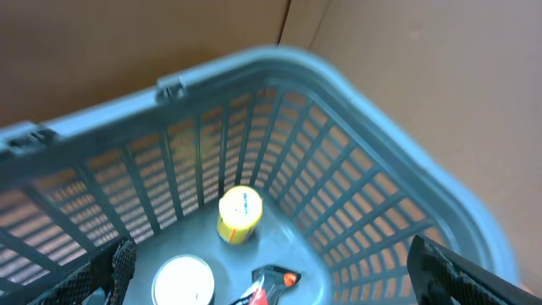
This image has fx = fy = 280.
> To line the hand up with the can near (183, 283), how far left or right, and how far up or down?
110 mm to the left, 225 mm down
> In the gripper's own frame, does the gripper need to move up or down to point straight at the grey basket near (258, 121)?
Down
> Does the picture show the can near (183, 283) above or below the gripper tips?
Below
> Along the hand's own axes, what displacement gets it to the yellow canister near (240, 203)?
41 mm to the left, 149 mm down, 228 mm forward
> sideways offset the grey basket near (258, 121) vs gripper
16 mm to the left
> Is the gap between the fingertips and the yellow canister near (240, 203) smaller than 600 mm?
Yes
